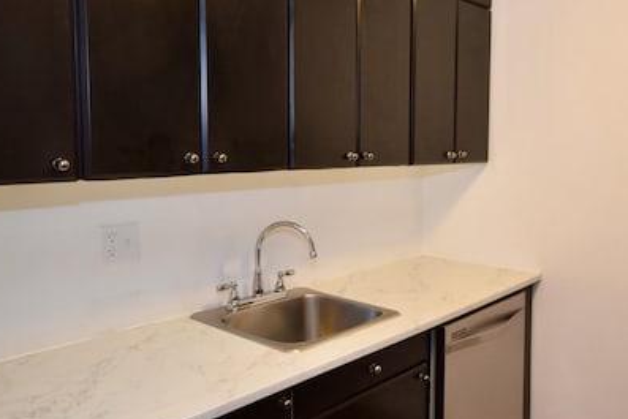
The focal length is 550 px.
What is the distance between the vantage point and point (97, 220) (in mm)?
1722

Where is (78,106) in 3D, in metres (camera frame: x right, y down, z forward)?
(-0.52, -0.23, 1.29)

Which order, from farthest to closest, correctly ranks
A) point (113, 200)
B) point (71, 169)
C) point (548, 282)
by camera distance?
point (548, 282), point (113, 200), point (71, 169)

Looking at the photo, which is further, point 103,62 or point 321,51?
point 321,51

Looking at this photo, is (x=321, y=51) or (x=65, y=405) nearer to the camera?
(x=65, y=405)

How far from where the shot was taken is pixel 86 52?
1.29 metres

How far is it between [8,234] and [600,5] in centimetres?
219

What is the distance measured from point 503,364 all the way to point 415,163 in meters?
0.90

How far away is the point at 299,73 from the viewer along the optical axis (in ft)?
5.64

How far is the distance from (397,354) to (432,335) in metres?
0.19

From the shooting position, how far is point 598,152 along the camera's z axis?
2.14 m

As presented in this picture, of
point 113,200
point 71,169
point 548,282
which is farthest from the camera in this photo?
point 548,282

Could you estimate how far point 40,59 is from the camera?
1.23m

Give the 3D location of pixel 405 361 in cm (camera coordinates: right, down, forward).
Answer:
(30, 49, 180)

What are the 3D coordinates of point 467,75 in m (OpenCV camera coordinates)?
(0.67, -0.59, 2.34)

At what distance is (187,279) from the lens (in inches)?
76.4

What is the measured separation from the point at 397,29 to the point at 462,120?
1.80 ft

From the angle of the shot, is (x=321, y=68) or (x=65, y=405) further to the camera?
(x=321, y=68)

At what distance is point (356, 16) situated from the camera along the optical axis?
1.86 meters

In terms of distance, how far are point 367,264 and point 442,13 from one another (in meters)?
1.16

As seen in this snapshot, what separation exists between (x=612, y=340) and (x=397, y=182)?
46.1 inches

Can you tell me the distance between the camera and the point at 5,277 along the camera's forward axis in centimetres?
156

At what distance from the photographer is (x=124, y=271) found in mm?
1792
